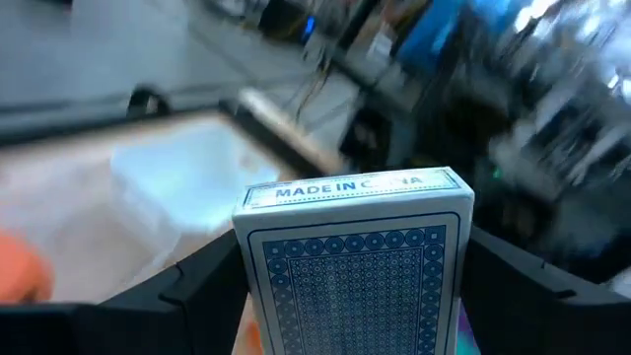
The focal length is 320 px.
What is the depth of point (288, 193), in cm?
9.0
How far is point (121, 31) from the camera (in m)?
2.535
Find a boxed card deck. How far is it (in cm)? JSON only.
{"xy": [357, 261], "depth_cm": 8.8}
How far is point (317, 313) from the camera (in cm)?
9.5
